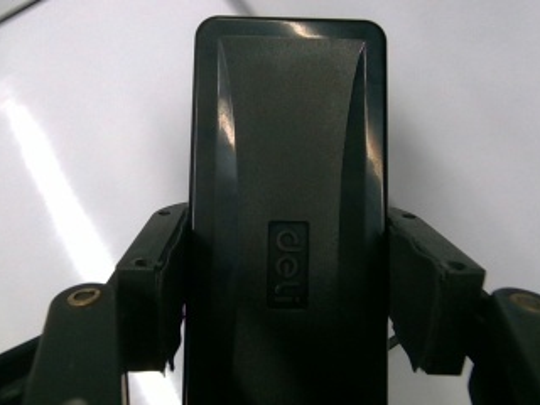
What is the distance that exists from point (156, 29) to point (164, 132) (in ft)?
0.161

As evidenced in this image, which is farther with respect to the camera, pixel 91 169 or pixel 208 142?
pixel 91 169

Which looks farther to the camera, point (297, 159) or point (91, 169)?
point (91, 169)

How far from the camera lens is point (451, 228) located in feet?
0.495

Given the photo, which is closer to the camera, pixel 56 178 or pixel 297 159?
pixel 297 159

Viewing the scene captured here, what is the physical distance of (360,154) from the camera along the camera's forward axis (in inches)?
3.18

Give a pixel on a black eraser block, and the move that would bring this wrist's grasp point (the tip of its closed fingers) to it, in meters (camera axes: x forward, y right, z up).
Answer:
(287, 210), offset (-0.035, 0.003, 0.005)

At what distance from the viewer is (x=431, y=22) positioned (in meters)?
0.168

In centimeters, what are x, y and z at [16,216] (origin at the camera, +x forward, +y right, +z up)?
(14.3, -10.4, -0.6)

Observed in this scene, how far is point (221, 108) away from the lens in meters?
0.081

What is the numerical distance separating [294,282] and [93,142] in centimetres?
11.6

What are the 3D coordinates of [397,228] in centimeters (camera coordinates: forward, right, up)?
(8.0, 2.7, -0.6)

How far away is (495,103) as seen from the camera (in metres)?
0.162

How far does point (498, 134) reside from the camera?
15.9 centimetres

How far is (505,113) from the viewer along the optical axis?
0.161 m

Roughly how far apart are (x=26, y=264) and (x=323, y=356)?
126mm

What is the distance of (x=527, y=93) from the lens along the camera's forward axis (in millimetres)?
163

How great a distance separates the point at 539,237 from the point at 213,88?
143mm
